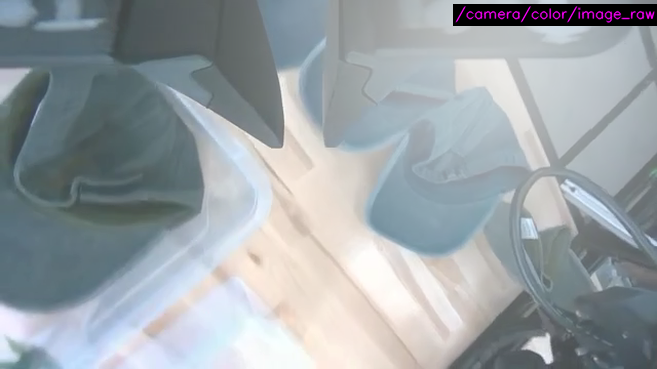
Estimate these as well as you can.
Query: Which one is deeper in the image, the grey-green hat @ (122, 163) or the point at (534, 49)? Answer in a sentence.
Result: Of the pair the point at (534, 49) and the grey-green hat @ (122, 163), the one farther out is the grey-green hat @ (122, 163).
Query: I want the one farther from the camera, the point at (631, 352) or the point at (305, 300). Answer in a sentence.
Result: Of the point at (631, 352) and the point at (305, 300), the more distant from the viewpoint is the point at (305, 300).
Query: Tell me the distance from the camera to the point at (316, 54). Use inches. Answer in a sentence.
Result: As far as I can tell, the point at (316, 54) is 13.0 in from the camera.
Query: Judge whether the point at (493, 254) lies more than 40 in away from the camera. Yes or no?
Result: No
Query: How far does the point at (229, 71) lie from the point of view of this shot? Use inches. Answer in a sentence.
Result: In this image, the depth of the point at (229, 71) is roughly 2.6 in.
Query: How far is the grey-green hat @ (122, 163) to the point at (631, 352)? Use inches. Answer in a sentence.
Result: In the real scene, the grey-green hat @ (122, 163) and the point at (631, 352) are separated by 17.7 in, point to point.
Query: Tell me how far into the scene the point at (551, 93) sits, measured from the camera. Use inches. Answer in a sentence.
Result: The range from the camera to the point at (551, 93) is 62.3 in.
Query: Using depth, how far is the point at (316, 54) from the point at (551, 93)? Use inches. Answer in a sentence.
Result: The real-world distance between the point at (316, 54) and the point at (551, 93) is approximately 66.0 in.
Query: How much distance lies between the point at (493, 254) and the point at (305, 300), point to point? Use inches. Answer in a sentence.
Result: The real-world distance between the point at (493, 254) and the point at (305, 300) is approximately 12.5 in.
